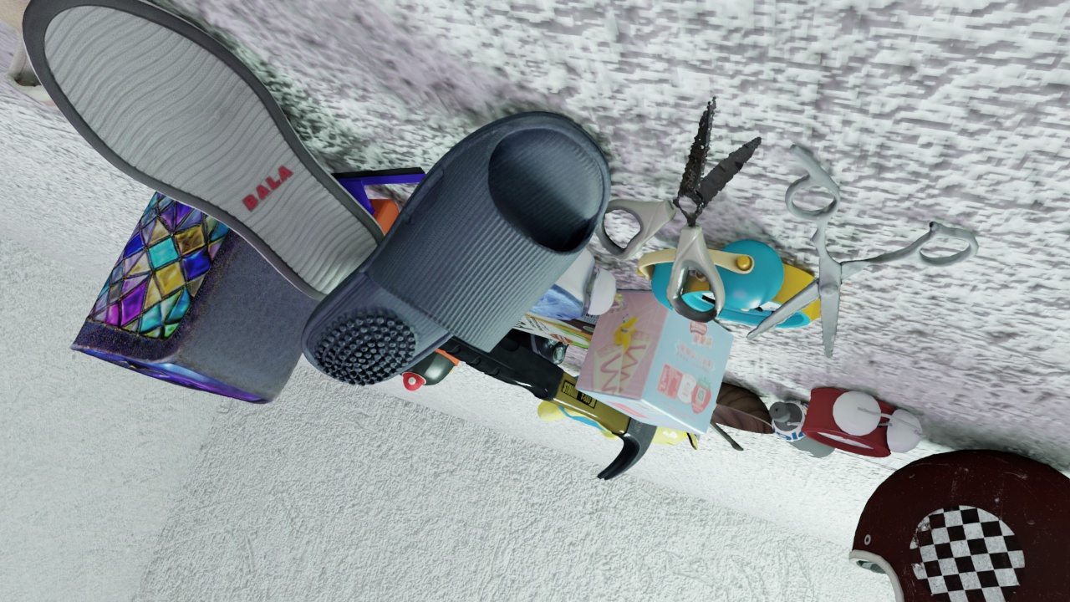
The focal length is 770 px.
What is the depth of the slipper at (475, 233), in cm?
46.5
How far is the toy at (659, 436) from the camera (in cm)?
101.6
